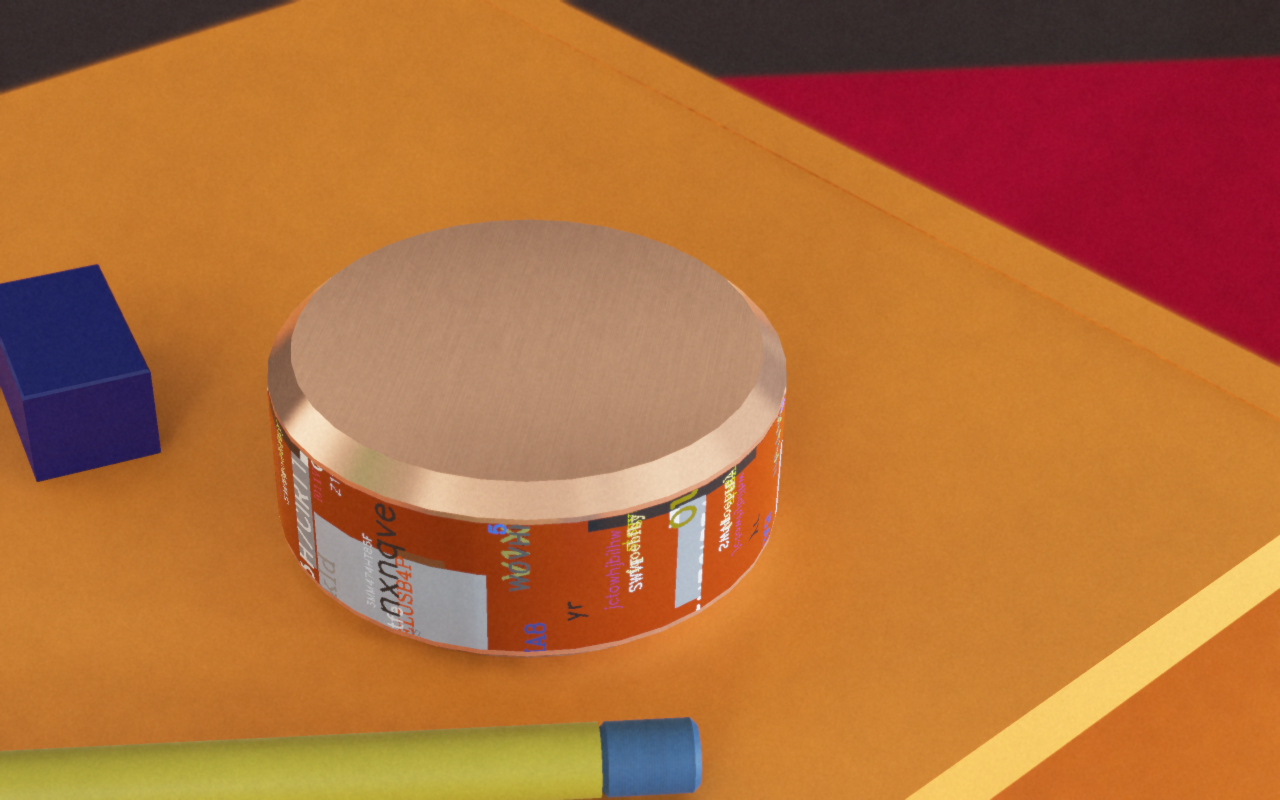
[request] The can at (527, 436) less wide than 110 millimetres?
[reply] yes
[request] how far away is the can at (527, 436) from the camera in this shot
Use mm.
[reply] 319 millimetres
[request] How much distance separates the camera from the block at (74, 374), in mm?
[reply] 359 millimetres
